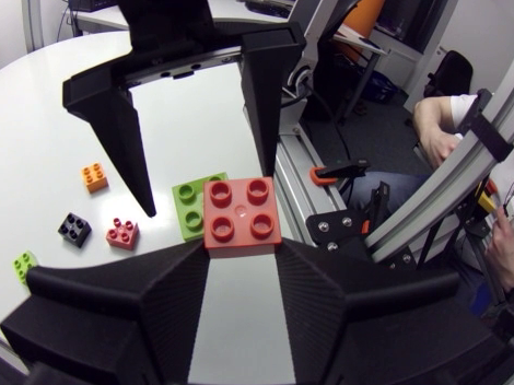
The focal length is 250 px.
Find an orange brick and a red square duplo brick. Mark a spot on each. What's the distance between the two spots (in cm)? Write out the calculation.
Orange brick: pixel (93, 174), depth: about 30.0 cm
Red square duplo brick: pixel (242, 221), depth: about 10.9 cm
Gap in the image plane: about 20.5 cm
Depth gap = 30.0 - 10.9 = 19.1 cm
Distance = sqrt(gap in the image plane^2 + depth gap^2) = sqrt(20.5^2 + 19.1^2) = 28.0 cm
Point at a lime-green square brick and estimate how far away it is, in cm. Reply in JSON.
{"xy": [188, 191], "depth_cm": 13.9}
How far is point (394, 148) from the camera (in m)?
1.914
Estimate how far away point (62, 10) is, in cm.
86.1
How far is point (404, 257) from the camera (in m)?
0.281
